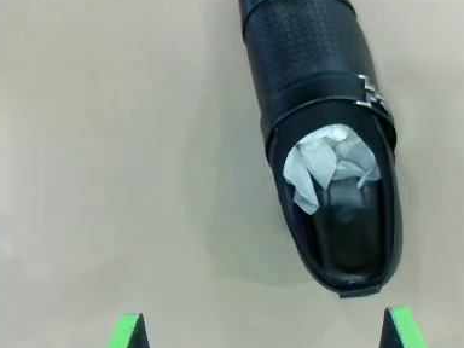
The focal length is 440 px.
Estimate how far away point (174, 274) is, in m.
0.376
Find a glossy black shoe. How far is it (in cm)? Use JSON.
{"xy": [305, 41], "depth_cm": 26.8}
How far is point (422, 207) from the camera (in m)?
0.332
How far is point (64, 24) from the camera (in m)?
0.361
